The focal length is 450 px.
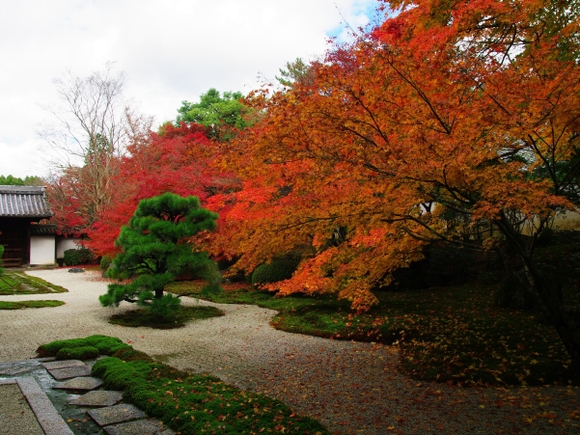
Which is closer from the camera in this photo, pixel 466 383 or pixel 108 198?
pixel 466 383

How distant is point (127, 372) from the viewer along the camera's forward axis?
4.89m

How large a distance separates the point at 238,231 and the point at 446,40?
3470 millimetres

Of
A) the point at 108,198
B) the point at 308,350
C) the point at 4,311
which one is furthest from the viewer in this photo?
the point at 108,198

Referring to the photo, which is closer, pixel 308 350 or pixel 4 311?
pixel 308 350

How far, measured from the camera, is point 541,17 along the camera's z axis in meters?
6.21

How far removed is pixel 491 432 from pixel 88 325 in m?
7.33

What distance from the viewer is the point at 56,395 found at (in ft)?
14.8

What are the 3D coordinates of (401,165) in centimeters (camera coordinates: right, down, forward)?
(102, -48, 410)

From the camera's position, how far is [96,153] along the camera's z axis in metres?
21.8

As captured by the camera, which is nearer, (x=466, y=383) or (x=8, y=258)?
(x=466, y=383)

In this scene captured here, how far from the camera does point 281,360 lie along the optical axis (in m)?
6.27

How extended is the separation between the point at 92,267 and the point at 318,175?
69.0 ft

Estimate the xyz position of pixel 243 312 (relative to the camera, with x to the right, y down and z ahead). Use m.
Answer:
(-1.06, 2.17, 10.31)

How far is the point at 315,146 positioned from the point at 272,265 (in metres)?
8.37

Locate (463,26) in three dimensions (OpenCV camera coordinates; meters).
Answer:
(1.97, -2.17, 5.09)

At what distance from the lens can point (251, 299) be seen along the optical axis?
1191cm

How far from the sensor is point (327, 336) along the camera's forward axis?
25.7 feet

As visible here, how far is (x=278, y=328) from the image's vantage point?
27.9 feet

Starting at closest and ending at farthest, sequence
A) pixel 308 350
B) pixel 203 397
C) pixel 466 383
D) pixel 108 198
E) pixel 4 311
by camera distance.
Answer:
pixel 203 397 → pixel 466 383 → pixel 308 350 → pixel 4 311 → pixel 108 198

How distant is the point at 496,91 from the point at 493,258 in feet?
30.4

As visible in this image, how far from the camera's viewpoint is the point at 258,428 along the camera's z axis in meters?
3.68

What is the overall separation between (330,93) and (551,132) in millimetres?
2359
